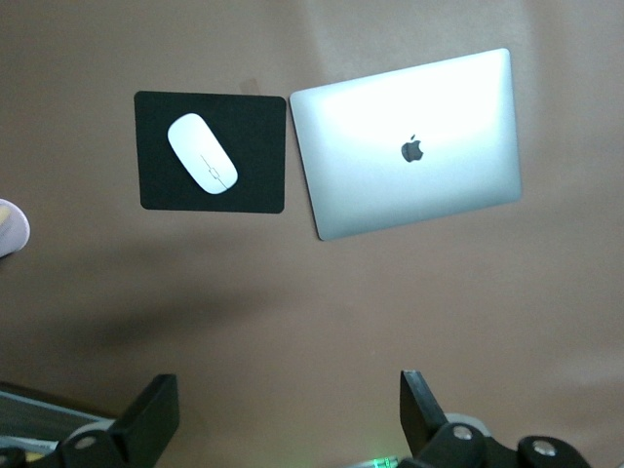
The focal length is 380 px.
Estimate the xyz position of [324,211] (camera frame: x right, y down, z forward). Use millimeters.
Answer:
(13, -39, 547)

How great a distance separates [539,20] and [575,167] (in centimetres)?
20.9

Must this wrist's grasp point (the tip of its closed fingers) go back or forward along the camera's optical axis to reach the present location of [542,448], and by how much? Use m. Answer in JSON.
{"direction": "back", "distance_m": 0.070}

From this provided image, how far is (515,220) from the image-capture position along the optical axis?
56.3 cm

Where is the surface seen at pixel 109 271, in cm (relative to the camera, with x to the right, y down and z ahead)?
(-30.8, 5.0, 56.2)

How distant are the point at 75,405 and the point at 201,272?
0.316 meters

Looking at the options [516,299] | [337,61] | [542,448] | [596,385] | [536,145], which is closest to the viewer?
[542,448]

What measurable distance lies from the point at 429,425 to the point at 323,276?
18.18 inches

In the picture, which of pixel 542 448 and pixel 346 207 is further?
pixel 346 207

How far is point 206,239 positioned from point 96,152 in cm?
19.2

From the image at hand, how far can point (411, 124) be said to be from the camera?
522mm

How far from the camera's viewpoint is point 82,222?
544mm

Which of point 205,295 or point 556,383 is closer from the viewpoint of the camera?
point 205,295

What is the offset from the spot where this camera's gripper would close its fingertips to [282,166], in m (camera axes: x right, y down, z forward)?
(-0.036, -0.164, 0.370)

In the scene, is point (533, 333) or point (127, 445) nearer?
point (127, 445)

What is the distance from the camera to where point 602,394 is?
638 millimetres

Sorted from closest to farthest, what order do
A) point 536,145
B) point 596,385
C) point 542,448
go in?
1. point 542,448
2. point 536,145
3. point 596,385

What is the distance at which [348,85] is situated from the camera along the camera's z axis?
50.8 cm

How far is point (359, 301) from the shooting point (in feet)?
1.923

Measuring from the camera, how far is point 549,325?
60.6 cm

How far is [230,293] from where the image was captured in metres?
0.577

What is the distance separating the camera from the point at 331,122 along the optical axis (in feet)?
1.698

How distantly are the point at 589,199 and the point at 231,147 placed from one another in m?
0.532

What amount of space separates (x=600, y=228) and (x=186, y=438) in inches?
29.25

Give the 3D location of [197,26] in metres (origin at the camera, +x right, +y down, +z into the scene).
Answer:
(-0.154, -0.276, 0.490)

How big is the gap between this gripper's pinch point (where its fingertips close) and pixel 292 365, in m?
0.467

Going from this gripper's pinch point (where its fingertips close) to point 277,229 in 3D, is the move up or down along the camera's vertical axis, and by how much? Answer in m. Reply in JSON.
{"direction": "up", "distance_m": 0.075}
